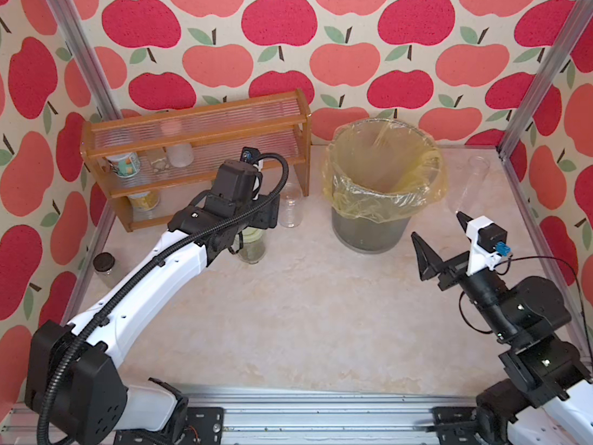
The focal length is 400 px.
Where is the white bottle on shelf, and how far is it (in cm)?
(180, 155), 97.1 cm
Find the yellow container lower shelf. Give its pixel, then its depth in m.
(146, 200), 1.034 m
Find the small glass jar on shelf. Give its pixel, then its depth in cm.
(162, 168), 96.4 cm
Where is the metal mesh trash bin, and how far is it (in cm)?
(356, 233), 97.3 cm
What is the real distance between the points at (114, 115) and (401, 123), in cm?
80.5
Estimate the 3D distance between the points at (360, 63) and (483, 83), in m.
0.357
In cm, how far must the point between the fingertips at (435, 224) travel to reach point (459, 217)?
4.7
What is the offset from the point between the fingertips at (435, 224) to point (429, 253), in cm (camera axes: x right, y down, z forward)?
-3.2, 3.9, -6.5
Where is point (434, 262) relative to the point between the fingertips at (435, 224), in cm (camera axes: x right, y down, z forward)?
-3.0, 5.1, -8.1
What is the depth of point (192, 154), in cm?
98.3
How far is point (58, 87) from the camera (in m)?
0.925
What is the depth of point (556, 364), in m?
0.539
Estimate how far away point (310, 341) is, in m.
0.864
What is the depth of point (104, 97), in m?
1.096
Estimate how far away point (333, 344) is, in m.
0.857
